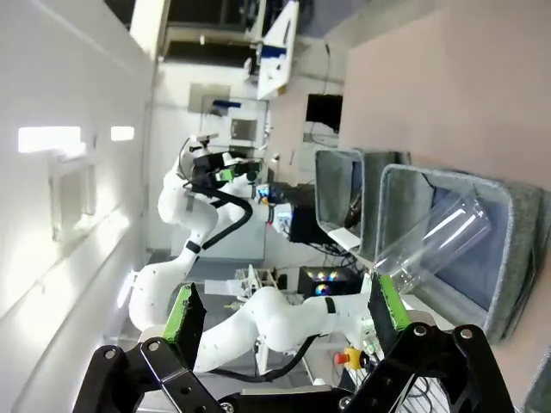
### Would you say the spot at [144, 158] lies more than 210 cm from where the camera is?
Yes.

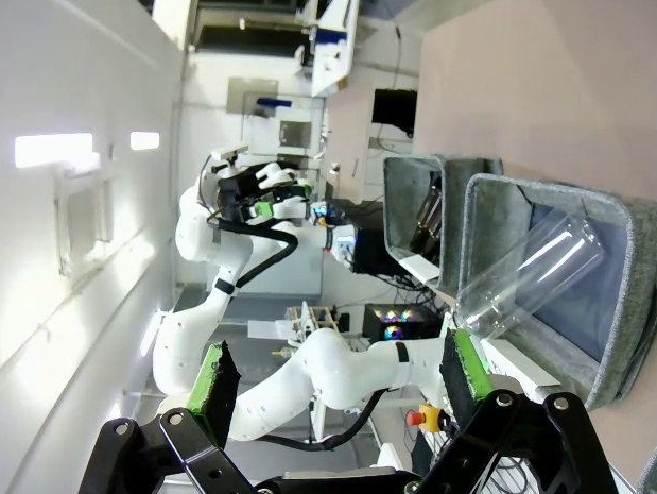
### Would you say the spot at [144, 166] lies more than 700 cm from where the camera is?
No.

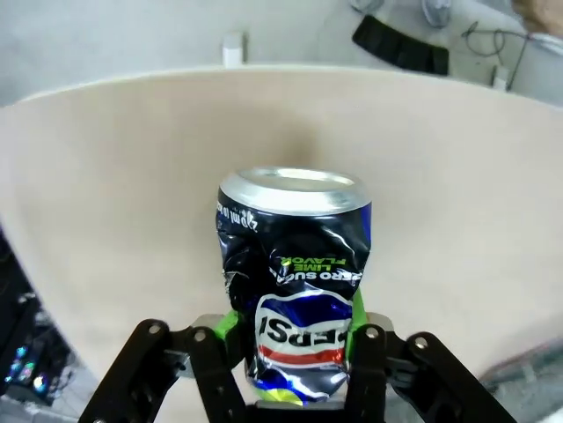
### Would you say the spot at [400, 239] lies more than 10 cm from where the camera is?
Yes.

